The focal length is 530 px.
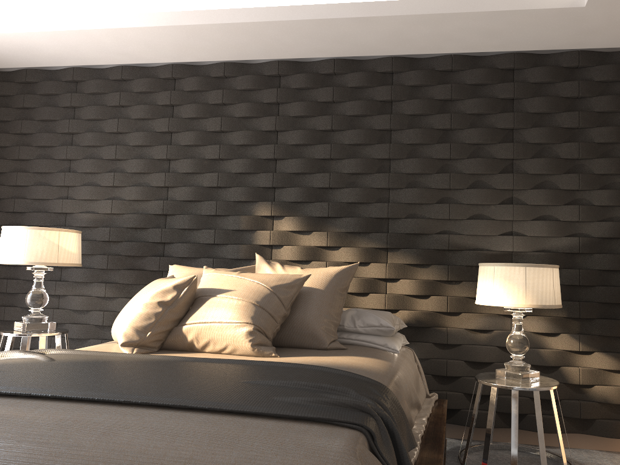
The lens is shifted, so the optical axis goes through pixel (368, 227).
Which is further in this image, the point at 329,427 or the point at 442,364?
the point at 442,364

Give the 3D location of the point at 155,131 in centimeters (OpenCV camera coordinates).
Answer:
(-154, -69, 385)

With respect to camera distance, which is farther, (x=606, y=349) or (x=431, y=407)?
(x=606, y=349)

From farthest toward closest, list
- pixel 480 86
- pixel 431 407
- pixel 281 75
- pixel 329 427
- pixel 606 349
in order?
pixel 281 75
pixel 480 86
pixel 606 349
pixel 431 407
pixel 329 427

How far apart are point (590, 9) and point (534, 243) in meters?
1.38

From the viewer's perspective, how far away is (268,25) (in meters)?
3.22

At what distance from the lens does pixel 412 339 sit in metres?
3.44

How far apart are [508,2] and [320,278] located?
6.07ft

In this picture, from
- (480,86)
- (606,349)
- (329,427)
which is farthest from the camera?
(480,86)

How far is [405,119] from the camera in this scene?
3559 mm

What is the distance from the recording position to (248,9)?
3192mm

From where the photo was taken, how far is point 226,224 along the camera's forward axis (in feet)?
12.2

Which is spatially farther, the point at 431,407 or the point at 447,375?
the point at 447,375

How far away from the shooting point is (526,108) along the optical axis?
3447 mm

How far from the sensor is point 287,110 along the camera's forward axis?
12.2ft

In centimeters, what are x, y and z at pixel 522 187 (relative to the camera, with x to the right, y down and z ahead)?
(98, -25, 339)

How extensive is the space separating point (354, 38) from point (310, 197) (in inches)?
41.9

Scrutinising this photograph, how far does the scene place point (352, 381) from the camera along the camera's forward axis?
203 cm

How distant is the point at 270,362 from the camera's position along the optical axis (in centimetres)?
217

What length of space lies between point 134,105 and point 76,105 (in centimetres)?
46

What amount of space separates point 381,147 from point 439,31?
31.8 inches

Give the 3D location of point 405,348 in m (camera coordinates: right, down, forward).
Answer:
(0.22, 0.74, 3.26)

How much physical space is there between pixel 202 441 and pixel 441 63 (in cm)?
284
